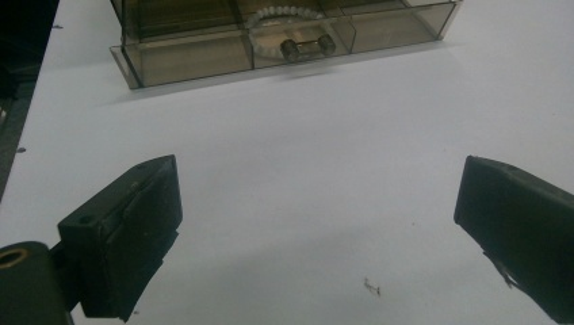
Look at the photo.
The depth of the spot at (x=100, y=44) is 21.8cm.
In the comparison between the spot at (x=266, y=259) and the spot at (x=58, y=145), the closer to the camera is the spot at (x=266, y=259).
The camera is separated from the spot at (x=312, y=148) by 16.6cm.
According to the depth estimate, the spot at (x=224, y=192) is 14.8cm from the camera.
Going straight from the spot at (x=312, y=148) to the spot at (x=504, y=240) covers 10.4cm.
